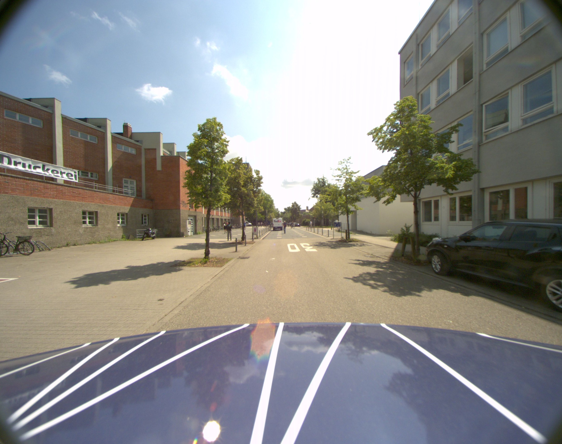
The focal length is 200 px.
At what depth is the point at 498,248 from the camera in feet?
13.7

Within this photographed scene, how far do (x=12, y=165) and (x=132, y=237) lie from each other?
29.4 feet

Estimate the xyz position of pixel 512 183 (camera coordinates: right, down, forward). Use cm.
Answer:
(1020, -179, 873)

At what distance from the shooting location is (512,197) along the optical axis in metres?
8.92

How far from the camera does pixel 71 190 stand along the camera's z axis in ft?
43.4

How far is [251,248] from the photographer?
13.7 m

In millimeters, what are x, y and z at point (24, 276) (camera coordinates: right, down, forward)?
(-8318, 1700, 6381)

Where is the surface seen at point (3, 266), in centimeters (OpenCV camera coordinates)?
(-1095, 168, 776)

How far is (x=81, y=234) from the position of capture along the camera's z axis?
13817mm

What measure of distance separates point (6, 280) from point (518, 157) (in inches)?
758

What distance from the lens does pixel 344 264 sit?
26.1ft

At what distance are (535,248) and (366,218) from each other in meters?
21.2

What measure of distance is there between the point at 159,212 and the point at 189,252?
43.6 ft

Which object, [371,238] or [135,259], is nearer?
[135,259]

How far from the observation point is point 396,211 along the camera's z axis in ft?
69.7

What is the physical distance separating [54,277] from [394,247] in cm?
1535

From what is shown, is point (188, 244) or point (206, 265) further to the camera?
point (188, 244)

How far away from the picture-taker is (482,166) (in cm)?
1004

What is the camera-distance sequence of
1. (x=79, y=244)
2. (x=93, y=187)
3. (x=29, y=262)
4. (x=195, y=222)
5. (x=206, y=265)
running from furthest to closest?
(x=195, y=222), (x=93, y=187), (x=79, y=244), (x=29, y=262), (x=206, y=265)

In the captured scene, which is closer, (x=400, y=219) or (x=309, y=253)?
(x=309, y=253)

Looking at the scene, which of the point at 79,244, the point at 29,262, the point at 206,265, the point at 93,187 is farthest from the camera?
the point at 93,187

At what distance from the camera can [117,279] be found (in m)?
6.06

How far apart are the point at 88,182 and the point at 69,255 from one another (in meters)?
10.7
